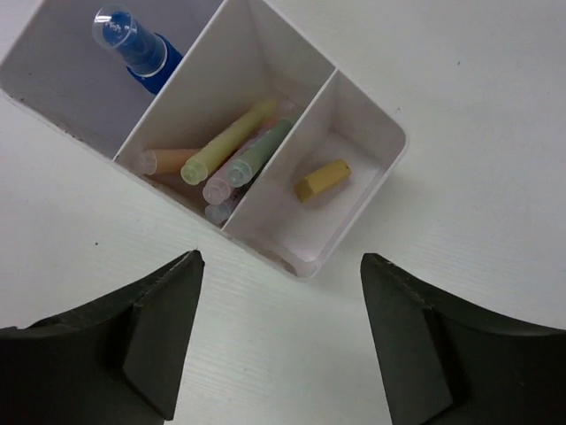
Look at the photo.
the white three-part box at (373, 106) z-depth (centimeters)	17
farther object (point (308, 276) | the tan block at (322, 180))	tan block at (322, 180)
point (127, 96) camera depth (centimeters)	17
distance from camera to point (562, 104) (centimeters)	23
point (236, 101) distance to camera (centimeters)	20
